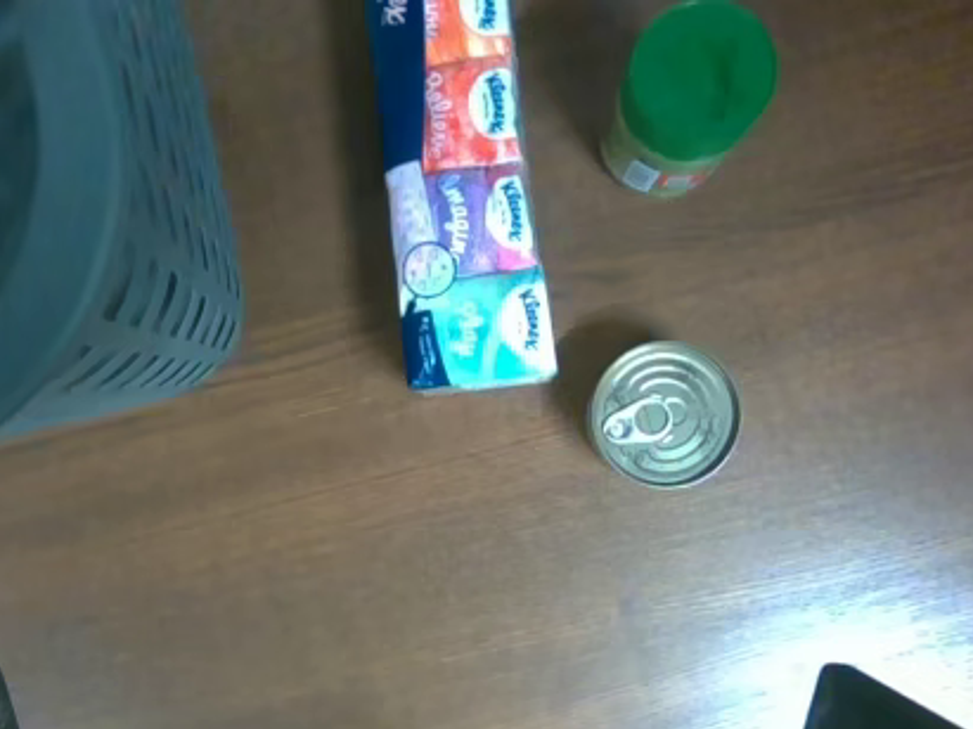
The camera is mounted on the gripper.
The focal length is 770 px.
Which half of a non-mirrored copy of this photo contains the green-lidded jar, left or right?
Right
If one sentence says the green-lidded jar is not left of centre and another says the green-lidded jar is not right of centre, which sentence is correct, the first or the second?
The first
